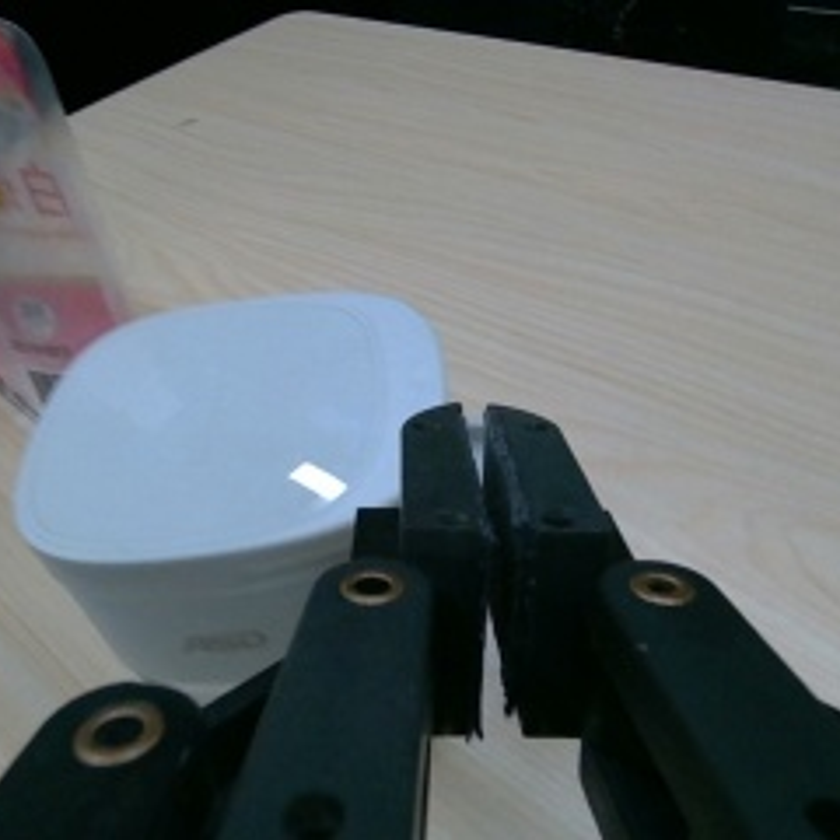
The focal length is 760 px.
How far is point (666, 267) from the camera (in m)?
0.360
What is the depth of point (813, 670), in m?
0.219
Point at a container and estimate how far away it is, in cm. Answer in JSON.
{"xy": [225, 435], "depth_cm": 15.4}
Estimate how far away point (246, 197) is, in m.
0.461
